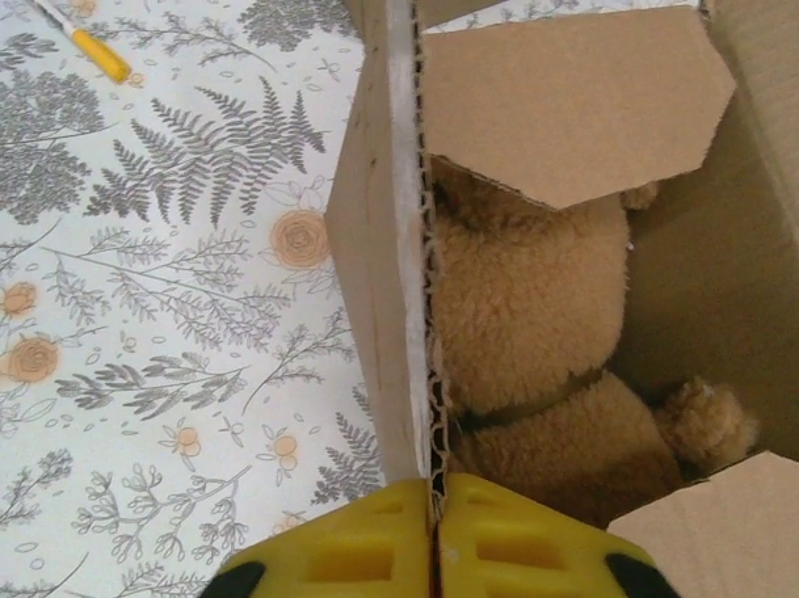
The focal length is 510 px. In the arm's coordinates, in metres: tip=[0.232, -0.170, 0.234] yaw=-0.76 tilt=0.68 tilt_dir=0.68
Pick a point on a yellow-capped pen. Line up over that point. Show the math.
Yellow-capped pen: at (97, 51)
Where the gripper would land: (394, 451)
Offset right in the image ≈ -0.196 m
Offset up in the image ≈ 0.259 m
Image right, in the arm's axes = (cos(yaw), sin(yaw)) = (cos(-0.76), sin(-0.76)) = (0.725, -0.689)
Image up, in the arm's axes = (-sin(yaw), cos(yaw)) = (0.689, 0.725)
Move = offset right × image right + offset up × image up = -0.196 × (0.725, -0.689) + 0.259 × (0.689, 0.725) = (0.036, 0.323) m
Target = tip + move = (0.232, -0.170) + (0.036, 0.323) = (0.268, 0.153) m
Length of the move = √(0.036² + 0.323²) = 0.325 m
Lined up before the move (within 0.02 m)? 0.325 ≥ 0.02, so no
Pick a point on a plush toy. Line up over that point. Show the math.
Plush toy: at (546, 425)
Where the gripper would land: (394, 451)
Offset right in the image ≈ 0.059 m
Offset up in the image ≈ 0.013 m
Image right, in the arm's axes = (cos(yaw), sin(yaw)) = (cos(-0.76), sin(-0.76)) = (0.725, -0.689)
Image up, in the arm's axes = (-sin(yaw), cos(yaw)) = (0.689, 0.725)
Move = offset right × image right + offset up × image up = 0.059 × (0.725, -0.689) + 0.013 × (0.689, 0.725) = (0.052, -0.031) m
Target = tip + move = (0.232, -0.170) + (0.052, -0.031) = (0.284, -0.201) m
Length of the move = √(0.052² + (-0.031)²) = 0.061 m
Lined up before the move (within 0.02 m)? 0.061 ≥ 0.02, so no
